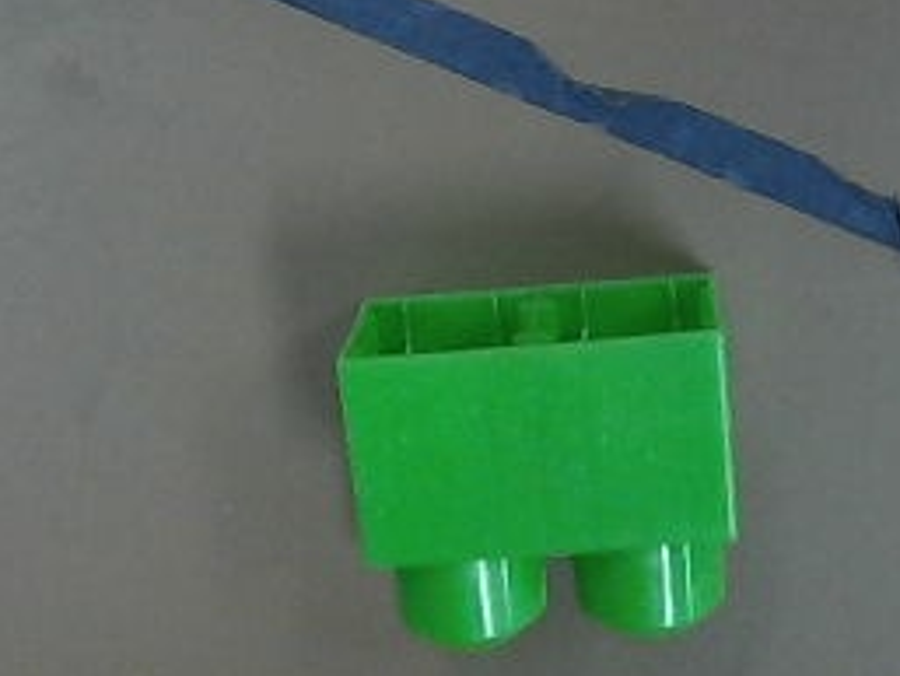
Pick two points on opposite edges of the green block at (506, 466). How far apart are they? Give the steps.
Physical span ~ 6.1 cm
Endpoints: (356, 478), (730, 449)
Span in the image = sqrt((730 - 356)**2 + (478 - 449)**2) = 375 px
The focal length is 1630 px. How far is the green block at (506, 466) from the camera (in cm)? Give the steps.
Depth = focal length * physical span / span in the image = 1630 * 6.1 / 375 = 26.5 cm
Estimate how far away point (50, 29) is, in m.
0.279
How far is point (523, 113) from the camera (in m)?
0.283
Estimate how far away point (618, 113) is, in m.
0.282
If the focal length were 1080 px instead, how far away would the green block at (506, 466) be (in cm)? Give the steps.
Depth = focal length * physical span / span in the image = 1080 * 6.1 / 375 = 17.6 cm
